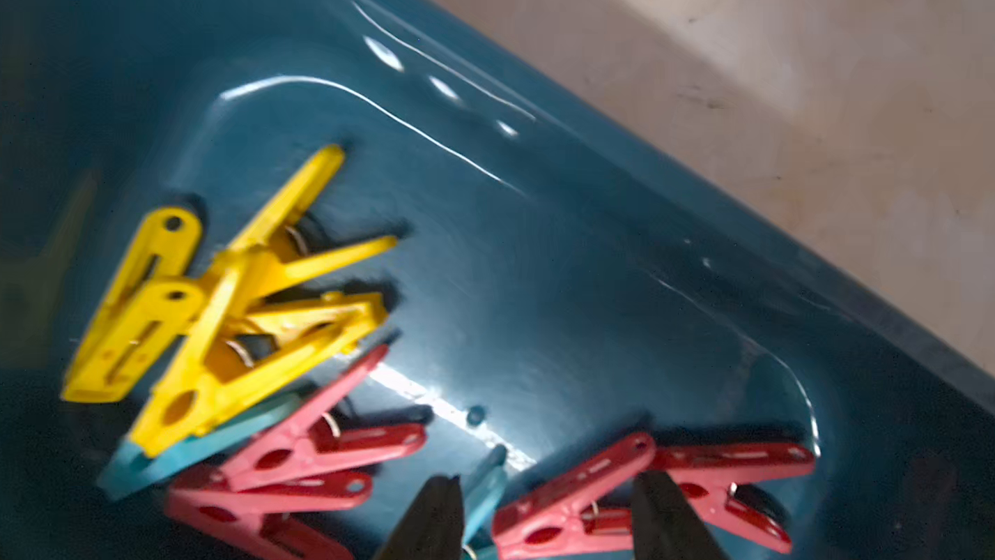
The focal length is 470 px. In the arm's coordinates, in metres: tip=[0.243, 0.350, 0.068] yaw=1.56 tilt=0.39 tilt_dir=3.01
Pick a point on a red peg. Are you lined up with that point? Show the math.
Red peg: pixel (562, 515)
Going straight down, the gripper lands at: (533, 403)
Gap right in the image ≈ 0.008 m
Gap up in the image ≈ -0.028 m
Image right, in the arm's axes = (cos(yaw), sin(yaw)) = (cos(1.56), sin(1.56)) = (0.011, 1.000)
Image up, in the arm's axes = (-sin(yaw), cos(yaw)) = (-1.000, 0.011)
Move = gap right * image right + gap up * image up = 0.008 * (0.011, 1.000) + (-0.028) * (-1.000, 0.011) = (0.028, 0.008) m
Goal = tip + move = (0.243, 0.350) + (0.028, 0.008) = (0.271, 0.358) m
Distance to move = sqrt(0.028^2 + 0.008^2) = 0.029 m
Lined up (within 0.02 m)? 0.029 >= 0.02, so no
